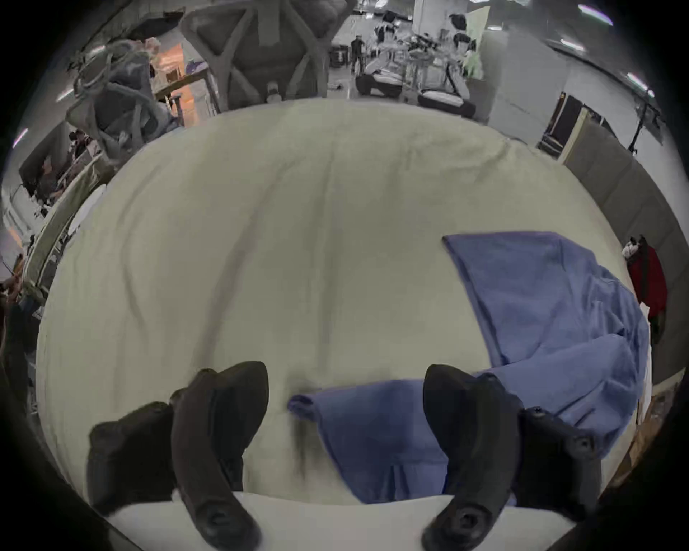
> Which of the spot at pixel (494,213) and the spot at pixel (459,235) is at the greater distance from the camera?
the spot at pixel (494,213)
> Which of the spot at pixel (453,144) and the spot at pixel (409,343) is at the greater distance from the camera?
the spot at pixel (453,144)
> From where this photo was taken, how far away is the spot at pixel (362,294)? Round it.
approx. 17 cm
> Check: the spot at pixel (521,271) nearer than 9 cm to camera? (yes/no)
no
> Under 21 cm from the camera, the spot at pixel (413,317)? (yes/no)
yes
> The spot at pixel (453,144) to the spot at pixel (521,271), how far? Round it.
approx. 34 cm
> I'm wondering how far the spot at pixel (459,235) is from the spot at pixel (413,317). Round it.
approx. 12 cm
> How far apart are the spot at pixel (362,294) and the spot at pixel (494,213) in real space, point to point? Round it.
approx. 24 cm
